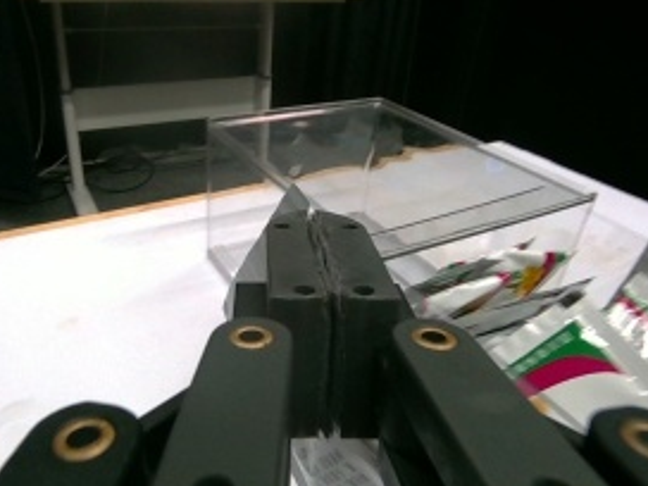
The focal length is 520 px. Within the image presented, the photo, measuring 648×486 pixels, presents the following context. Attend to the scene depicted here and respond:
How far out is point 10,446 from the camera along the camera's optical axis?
9.51 inches

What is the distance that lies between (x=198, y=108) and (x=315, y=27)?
2.314ft

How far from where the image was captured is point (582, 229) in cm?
30.9

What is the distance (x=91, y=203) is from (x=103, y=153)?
0.396 m

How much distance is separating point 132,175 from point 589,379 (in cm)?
195.0

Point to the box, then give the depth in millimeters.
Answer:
(399, 175), 426 millimeters

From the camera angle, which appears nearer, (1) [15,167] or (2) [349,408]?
(2) [349,408]

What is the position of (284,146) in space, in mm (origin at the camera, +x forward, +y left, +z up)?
(386, 30, 73)

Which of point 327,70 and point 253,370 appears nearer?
point 253,370

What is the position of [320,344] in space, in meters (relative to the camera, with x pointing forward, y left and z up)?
(0.082, 0.001, -0.016)

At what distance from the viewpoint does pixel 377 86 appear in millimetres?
2434

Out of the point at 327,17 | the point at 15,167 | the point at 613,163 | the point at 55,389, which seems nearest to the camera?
the point at 55,389

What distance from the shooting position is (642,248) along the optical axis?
11.14 inches

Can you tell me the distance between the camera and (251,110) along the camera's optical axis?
2024 mm

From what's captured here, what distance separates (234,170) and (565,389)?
214 millimetres

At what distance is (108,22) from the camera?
1.644 m

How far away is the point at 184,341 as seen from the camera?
0.320 metres

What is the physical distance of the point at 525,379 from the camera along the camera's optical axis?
206 mm
